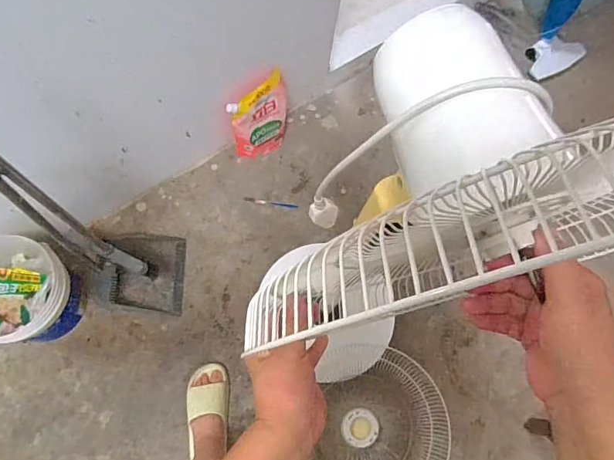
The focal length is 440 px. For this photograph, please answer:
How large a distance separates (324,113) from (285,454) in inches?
49.03

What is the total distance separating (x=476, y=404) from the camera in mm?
1183

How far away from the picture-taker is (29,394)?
3.549 ft

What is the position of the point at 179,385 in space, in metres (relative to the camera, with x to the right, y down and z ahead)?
(-0.342, 0.417, 1.152)

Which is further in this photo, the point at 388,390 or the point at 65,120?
the point at 388,390

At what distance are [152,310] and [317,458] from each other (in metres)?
0.582

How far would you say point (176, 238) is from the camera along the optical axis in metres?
1.283

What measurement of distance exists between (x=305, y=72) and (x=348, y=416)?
3.261ft

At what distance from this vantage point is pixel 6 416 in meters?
1.068

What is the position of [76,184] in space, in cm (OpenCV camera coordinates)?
(-59.9, -11.7, 111.9)

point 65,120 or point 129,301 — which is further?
point 129,301

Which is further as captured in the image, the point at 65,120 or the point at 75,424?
the point at 75,424

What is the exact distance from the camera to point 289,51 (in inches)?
49.44

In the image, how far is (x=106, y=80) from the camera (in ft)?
3.288

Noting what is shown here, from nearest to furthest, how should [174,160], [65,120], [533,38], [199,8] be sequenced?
[65,120] < [199,8] < [174,160] < [533,38]

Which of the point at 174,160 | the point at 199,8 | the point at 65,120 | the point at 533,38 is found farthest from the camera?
the point at 533,38

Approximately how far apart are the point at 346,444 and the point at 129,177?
92.4 cm

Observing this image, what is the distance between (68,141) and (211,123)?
392 millimetres

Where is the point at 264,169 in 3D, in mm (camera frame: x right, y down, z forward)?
(-135, -191, 1384)

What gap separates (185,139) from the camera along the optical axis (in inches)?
48.73

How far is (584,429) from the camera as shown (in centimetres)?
28.6

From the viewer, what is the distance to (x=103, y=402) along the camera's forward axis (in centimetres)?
110.3

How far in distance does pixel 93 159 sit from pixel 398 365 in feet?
3.144
